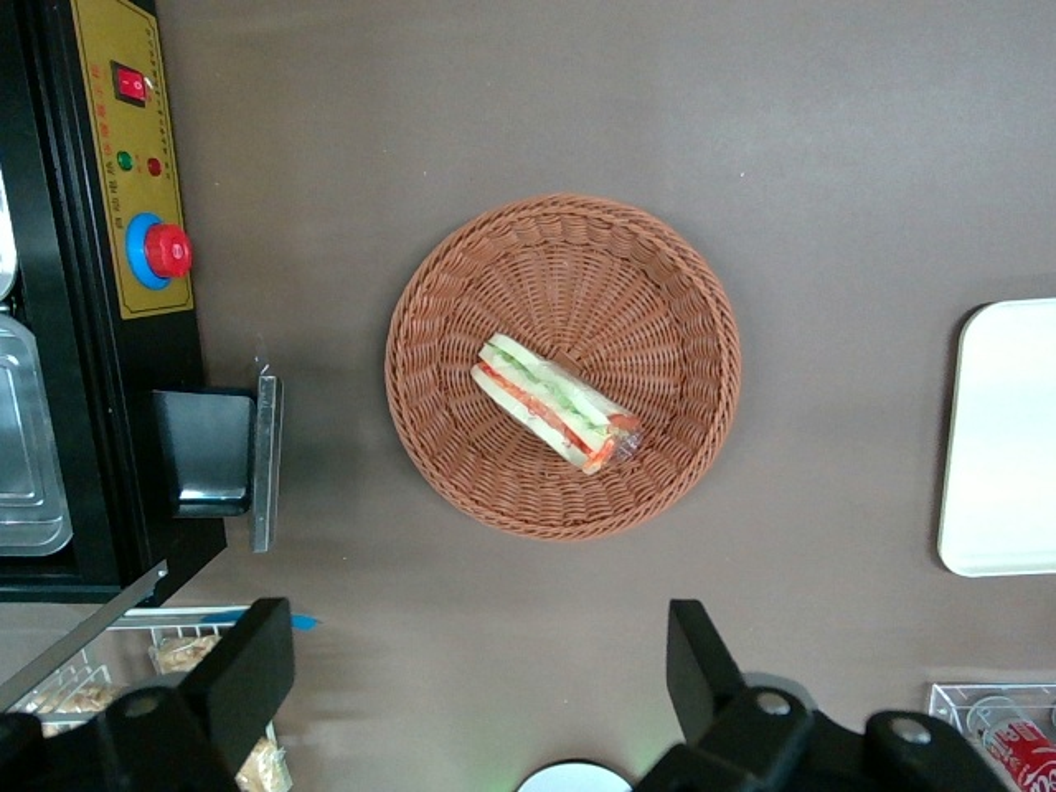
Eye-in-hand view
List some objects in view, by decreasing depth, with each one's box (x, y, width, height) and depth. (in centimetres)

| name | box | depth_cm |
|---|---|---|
| white wire basket | [12, 606, 280, 186] | 67.4 |
| wrapped sandwich | [148, 634, 73, 41] | 66.0 |
| wrapped sandwich | [21, 680, 99, 58] | 65.4 |
| red soda can | [967, 696, 89, 96] | 64.5 |
| white tray | [939, 299, 117, 277] | 59.6 |
| brown wicker basket | [386, 195, 355, 345] | 54.9 |
| clear plastic container | [0, 315, 71, 241] | 50.0 |
| black machine | [0, 0, 280, 604] | 47.9 |
| wrapped sandwich | [470, 333, 170, 141] | 47.7 |

